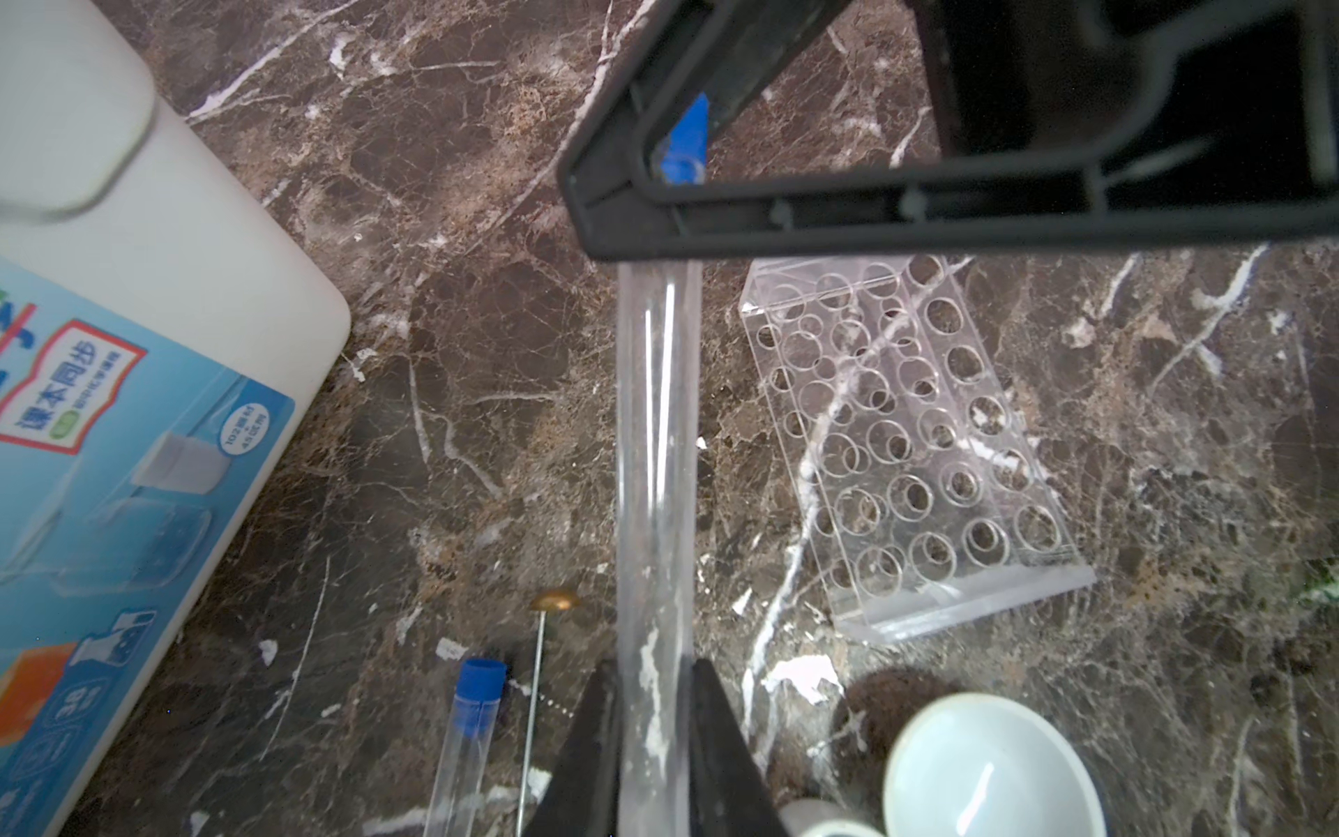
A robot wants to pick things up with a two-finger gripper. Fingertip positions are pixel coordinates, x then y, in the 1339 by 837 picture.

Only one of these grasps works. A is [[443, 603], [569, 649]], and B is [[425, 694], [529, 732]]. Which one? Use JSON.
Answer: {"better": "B", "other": "misses"}

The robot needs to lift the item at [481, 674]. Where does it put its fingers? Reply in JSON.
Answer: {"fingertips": [[430, 692], [530, 719]]}

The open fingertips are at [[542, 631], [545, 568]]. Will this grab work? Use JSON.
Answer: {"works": true}

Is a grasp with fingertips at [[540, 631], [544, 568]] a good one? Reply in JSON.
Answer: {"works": true}

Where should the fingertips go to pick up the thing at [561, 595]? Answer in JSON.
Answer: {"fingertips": [[557, 642], [560, 557]]}

